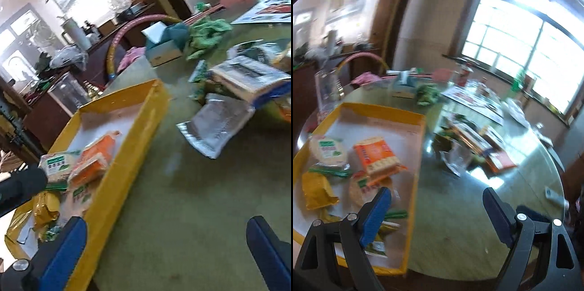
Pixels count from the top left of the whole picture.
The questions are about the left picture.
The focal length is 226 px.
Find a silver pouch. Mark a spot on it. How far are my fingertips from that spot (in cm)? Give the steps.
Where the fingertips would meet: at (167, 221), depth ≈ 12.9 cm
Silver pouch: at (216, 126), depth ≈ 25.2 cm
Ahead = object depth − fingertip depth = 25.2 − 12.9 = 12.3 cm
Right of the fingertips ≈ 5.7 cm
Down from the fingertips ≈ -7.4 cm
Total distance = √(ahead² + right² + down²) = √(12.3² + 5.7² + (-7.4)²) = 15.4 cm
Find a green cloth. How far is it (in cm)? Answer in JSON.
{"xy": [208, 31], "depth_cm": 43.3}
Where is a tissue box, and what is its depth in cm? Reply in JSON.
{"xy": [164, 44], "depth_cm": 45.9}
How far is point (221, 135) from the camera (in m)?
0.25
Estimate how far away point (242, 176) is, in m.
0.24
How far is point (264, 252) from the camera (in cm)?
8.6
